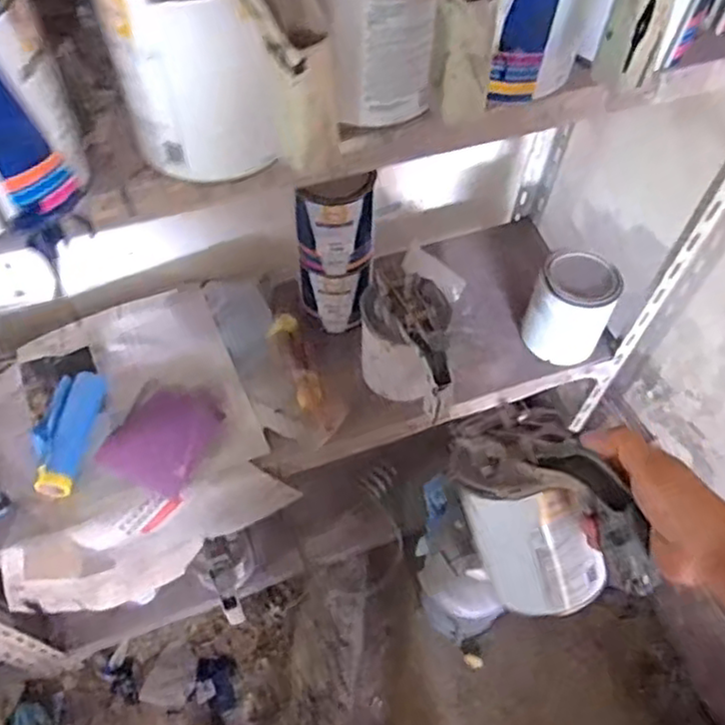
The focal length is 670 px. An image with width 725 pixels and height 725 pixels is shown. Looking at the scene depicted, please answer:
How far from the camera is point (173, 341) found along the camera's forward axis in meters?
0.965

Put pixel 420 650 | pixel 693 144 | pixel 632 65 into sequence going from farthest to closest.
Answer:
pixel 420 650 → pixel 693 144 → pixel 632 65

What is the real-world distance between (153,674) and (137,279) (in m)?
0.760

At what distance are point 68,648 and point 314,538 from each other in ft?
1.580

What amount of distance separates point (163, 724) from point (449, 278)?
965 mm

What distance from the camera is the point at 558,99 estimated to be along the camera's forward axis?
19.99 inches

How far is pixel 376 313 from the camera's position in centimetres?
82.3

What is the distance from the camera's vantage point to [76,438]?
836mm

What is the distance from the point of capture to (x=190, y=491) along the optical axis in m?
0.838

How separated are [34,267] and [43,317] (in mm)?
79

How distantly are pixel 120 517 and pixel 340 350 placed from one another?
37.4 centimetres

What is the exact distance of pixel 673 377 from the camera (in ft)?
3.450

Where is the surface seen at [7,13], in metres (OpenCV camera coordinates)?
(-0.176, -0.173, 0.332)

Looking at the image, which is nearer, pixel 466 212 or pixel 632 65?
pixel 632 65

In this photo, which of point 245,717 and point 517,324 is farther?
point 245,717

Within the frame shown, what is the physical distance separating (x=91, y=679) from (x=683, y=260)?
1.247 metres

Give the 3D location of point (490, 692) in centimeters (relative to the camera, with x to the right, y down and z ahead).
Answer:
(25.7, 66.0, 133.4)

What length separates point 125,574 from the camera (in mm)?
938

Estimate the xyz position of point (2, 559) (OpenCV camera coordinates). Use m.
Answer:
(-0.428, 0.235, 0.794)

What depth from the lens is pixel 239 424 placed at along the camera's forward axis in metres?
0.885

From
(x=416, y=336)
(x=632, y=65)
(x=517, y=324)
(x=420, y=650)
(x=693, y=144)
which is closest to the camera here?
(x=632, y=65)

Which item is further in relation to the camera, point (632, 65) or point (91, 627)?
point (91, 627)

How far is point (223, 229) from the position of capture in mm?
1044
